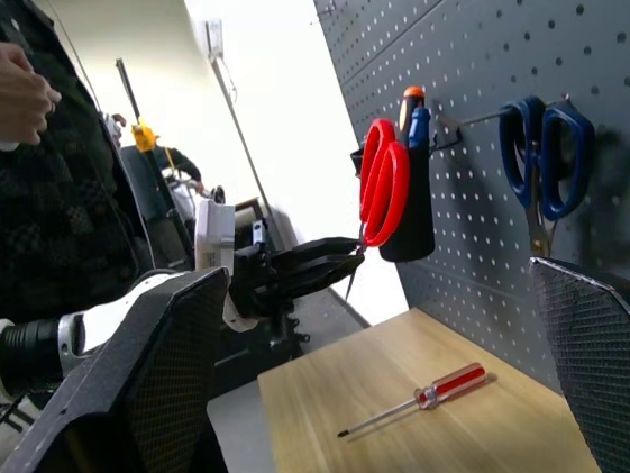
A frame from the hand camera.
**Along the viewing direction, how far away is the red-handled screwdriver located at (464, 380) (cm)?**
50.8 centimetres

**Judging by the image, how wide do you think the handle located at (562, 115) is (cm)?**
3.2 centimetres

**How long is the handle located at (562, 115) in actual size (cm)?**
7.2 centimetres

**How far does the handle located at (562, 115) lie from the point of view of this shot (cm)?**
26.7 centimetres

